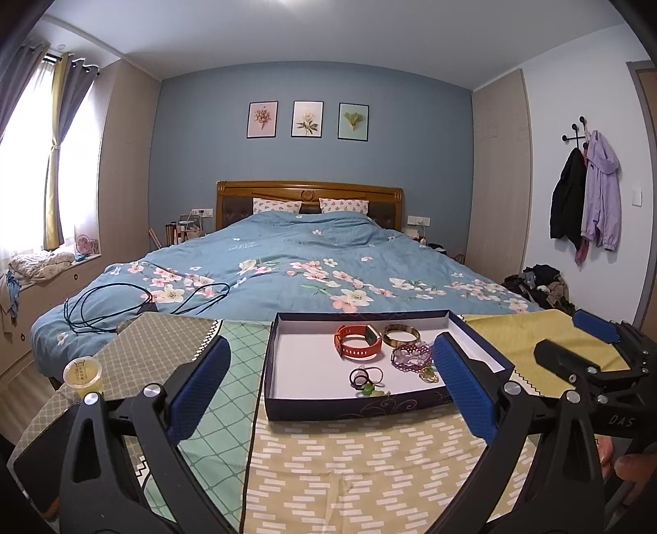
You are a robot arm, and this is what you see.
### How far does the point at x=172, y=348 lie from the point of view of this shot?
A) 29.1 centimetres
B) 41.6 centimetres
A)

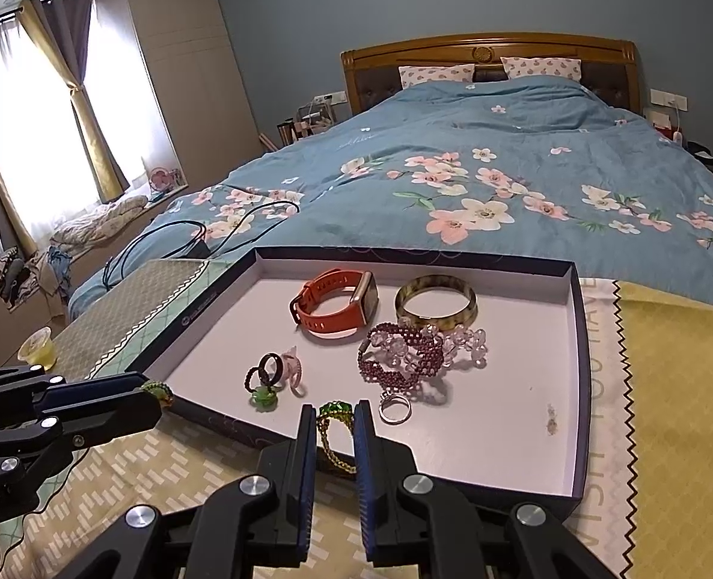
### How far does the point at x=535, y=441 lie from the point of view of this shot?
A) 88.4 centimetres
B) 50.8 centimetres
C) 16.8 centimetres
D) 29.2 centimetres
C)

